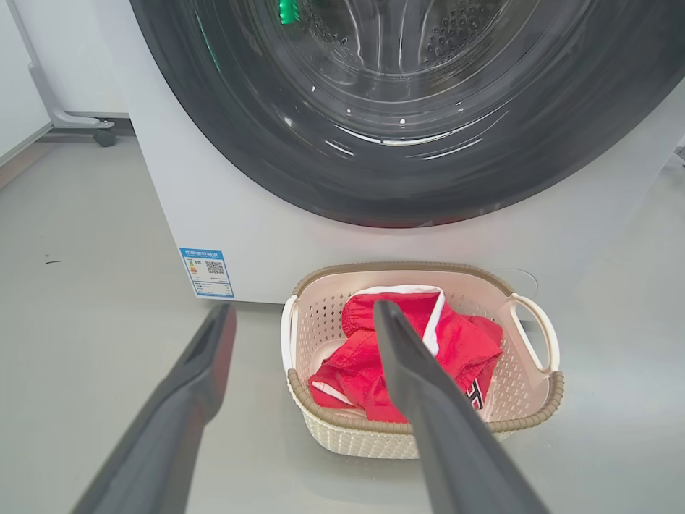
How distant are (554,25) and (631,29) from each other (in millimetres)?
49

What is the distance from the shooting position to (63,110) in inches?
30.07

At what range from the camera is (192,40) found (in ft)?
0.771

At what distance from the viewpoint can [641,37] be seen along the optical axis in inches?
9.94

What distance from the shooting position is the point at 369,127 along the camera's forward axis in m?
0.317

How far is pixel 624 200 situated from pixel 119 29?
0.465 m

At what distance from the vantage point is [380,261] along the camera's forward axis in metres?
0.403

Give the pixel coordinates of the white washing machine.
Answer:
(241, 214)

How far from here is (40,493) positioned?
1.025 feet

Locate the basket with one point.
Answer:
(530, 423)

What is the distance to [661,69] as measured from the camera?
0.828 ft

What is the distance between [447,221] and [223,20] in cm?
25.8

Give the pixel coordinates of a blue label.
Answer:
[206, 271]

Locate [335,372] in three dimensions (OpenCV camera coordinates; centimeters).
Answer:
(-0.7, 12.2, 38.2)

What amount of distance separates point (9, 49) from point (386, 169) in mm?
873

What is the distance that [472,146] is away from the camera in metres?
0.313

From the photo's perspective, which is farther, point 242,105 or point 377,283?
point 377,283

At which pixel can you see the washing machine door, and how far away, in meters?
[414,170], 0.320 meters

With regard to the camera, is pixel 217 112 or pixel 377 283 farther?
pixel 377 283

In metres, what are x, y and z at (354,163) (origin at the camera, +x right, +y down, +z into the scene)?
(0.010, -0.083, 0.314)
